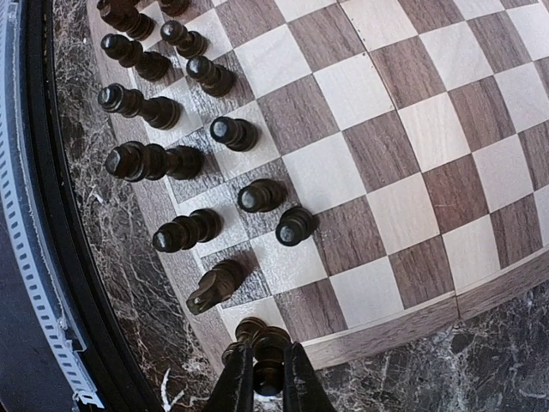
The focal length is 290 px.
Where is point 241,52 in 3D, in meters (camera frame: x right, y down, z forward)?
(-0.013, -0.077, 0.133)

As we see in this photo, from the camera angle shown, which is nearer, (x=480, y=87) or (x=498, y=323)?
(x=480, y=87)

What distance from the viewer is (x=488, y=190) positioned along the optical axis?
0.112 meters

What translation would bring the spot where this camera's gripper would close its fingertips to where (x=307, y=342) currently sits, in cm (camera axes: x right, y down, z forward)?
(2.1, 1.9, 4.9)

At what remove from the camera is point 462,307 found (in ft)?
0.397

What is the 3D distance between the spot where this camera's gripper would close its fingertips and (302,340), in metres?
0.056

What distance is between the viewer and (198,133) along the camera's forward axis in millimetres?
143

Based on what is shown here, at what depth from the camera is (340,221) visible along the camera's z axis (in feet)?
0.433

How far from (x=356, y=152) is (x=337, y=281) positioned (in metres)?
0.061

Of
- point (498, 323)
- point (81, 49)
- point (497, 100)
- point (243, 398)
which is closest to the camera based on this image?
point (243, 398)

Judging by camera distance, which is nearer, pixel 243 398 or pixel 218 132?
pixel 243 398

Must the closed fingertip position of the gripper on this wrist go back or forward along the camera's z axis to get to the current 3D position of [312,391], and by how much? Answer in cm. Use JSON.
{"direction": "back", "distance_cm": 3.0}

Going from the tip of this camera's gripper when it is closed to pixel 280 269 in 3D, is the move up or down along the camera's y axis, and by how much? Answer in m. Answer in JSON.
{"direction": "up", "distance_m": 0.021}

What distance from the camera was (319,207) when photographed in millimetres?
134

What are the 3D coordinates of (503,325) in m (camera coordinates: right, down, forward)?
(0.156, 0.078, 0.139)

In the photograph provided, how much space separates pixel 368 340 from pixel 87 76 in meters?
0.262

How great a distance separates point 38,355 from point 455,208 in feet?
1.362

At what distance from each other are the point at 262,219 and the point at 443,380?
0.168 meters

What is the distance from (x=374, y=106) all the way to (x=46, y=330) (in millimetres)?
344

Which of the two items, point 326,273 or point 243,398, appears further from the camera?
point 326,273

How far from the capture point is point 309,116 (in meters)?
0.130

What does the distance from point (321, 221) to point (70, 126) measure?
0.668 ft

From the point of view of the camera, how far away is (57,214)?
0.206 meters

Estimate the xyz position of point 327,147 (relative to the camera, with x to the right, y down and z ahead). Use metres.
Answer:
(0.027, -0.027, 0.129)

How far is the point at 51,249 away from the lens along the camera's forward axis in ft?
0.689

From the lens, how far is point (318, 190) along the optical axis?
0.133m

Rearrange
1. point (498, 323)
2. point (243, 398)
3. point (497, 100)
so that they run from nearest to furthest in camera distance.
point (243, 398) < point (497, 100) < point (498, 323)
